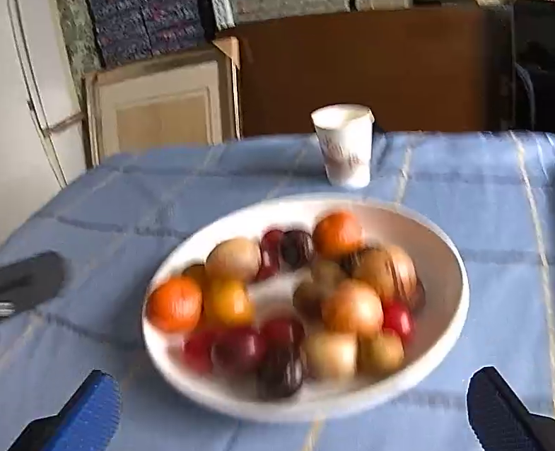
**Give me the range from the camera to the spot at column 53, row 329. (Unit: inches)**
Close to 15.3 inches.

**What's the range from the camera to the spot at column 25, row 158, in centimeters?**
The depth is 141.4 centimeters.

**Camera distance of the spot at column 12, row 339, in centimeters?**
Around 38.5 centimeters.

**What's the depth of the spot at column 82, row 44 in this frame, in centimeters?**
155.9 centimeters.

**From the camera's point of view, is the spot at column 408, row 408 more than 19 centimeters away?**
Yes

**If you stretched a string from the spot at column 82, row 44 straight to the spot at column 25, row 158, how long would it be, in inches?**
Straight line: 21.0 inches.

